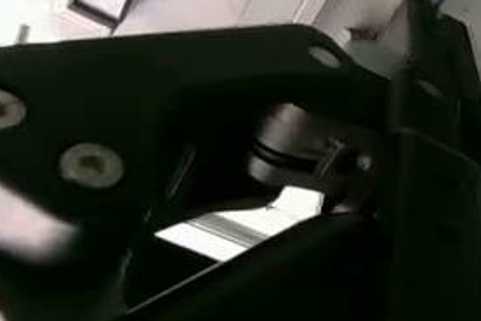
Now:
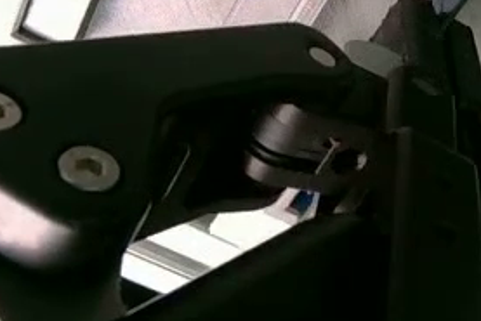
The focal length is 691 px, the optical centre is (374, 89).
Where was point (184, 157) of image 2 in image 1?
on the gripper
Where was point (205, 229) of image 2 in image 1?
hidden
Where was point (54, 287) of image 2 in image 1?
on the gripper
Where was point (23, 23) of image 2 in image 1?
out of view
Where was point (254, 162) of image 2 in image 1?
on the gripper
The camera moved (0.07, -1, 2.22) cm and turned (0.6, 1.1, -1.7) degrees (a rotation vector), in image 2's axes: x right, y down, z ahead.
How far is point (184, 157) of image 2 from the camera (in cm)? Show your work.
Same point in image 1: it moves with the camera, so can't triangulate
Depth by eye ~ 10.2 cm
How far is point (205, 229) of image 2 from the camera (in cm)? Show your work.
Same point in image 1: hidden, so can't triangulate
Depth by eye ~ 22.5 cm
